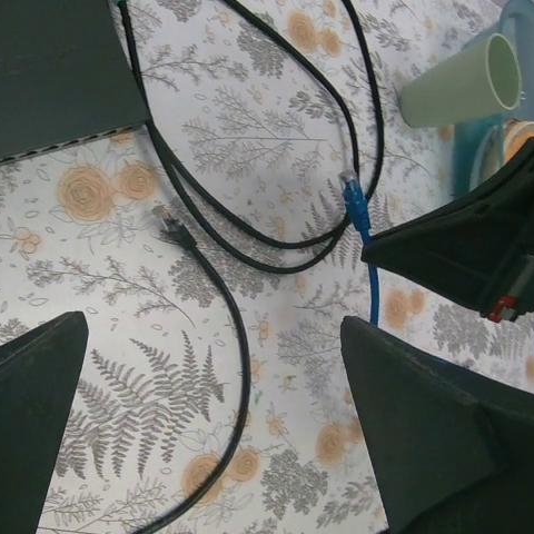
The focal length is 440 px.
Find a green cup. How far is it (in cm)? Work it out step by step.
Pixel: (475, 83)
Edge pixels: (448, 59), (473, 119)
Apparent size = sqrt((473 - 448)**2 + (119 - 59)**2) = 65 px
Physical size ~ 6.9 cm
Depth = focal length * physical size / apparent size = 440 * 6.9 / 65 = 46.7 cm
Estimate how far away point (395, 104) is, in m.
0.52
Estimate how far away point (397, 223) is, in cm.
50.7
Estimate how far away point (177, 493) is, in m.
0.33
